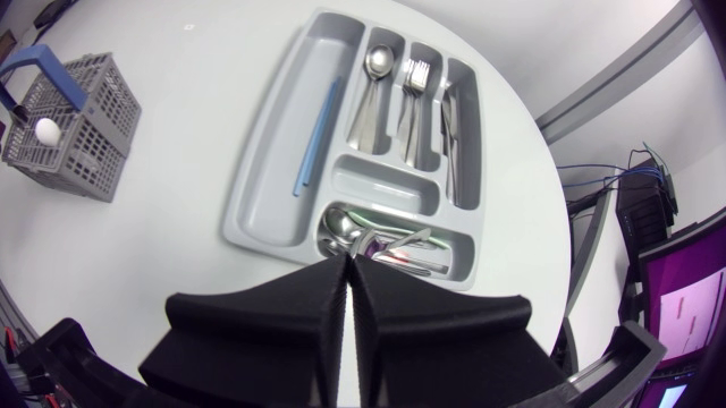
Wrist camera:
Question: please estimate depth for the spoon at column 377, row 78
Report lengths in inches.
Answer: The depth is 14.3 inches.

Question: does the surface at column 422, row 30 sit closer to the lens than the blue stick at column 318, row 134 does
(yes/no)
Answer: No

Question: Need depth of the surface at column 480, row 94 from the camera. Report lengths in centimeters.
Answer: That's 34.8 centimeters.

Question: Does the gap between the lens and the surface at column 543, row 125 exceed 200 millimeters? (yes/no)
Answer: Yes

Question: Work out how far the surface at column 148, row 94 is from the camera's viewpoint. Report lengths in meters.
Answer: Looks like 0.275 meters.

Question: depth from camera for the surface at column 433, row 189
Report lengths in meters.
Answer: Looks like 0.292 meters.

